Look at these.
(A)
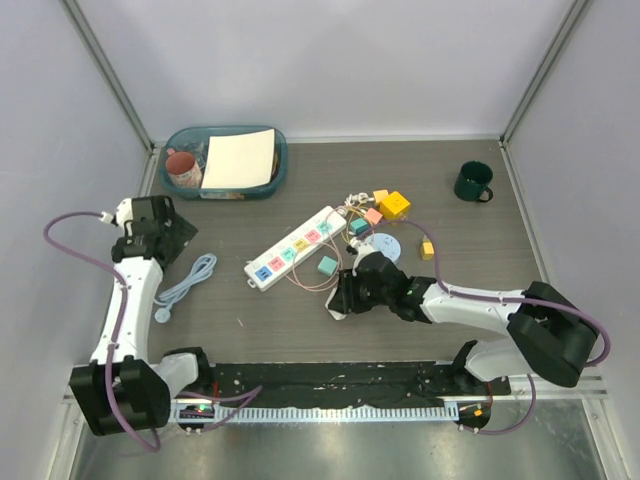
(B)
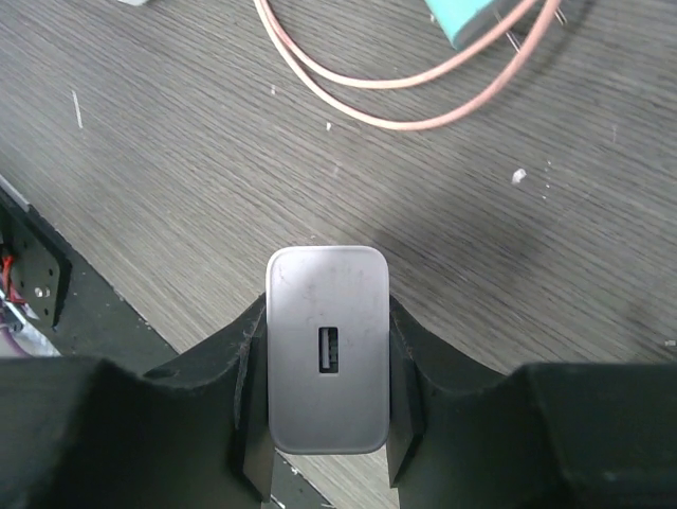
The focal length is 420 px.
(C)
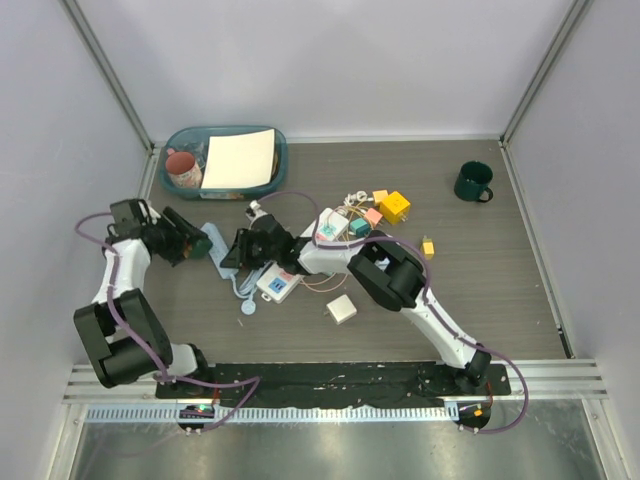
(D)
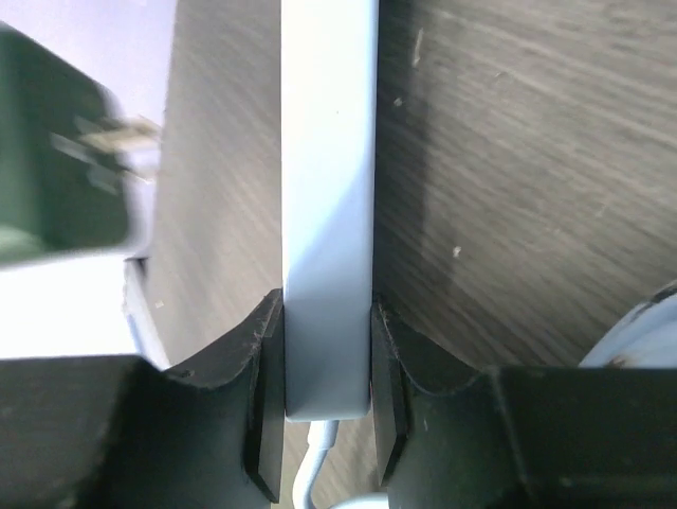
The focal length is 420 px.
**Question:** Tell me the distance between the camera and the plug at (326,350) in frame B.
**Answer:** approximately 106 millimetres

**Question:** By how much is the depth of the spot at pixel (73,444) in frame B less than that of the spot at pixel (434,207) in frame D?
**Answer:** 97 millimetres

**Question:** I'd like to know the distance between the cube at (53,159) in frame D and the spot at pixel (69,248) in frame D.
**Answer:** approximately 23 millimetres

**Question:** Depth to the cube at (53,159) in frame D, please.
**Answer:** approximately 103 millimetres

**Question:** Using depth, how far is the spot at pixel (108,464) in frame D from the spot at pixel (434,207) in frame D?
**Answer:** approximately 115 millimetres

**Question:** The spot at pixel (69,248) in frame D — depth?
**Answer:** approximately 104 millimetres

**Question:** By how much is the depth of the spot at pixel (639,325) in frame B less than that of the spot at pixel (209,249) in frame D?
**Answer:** 156 millimetres

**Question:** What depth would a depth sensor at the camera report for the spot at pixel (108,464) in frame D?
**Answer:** approximately 35 millimetres

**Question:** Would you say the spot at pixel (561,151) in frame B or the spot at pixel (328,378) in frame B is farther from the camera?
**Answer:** the spot at pixel (561,151) in frame B

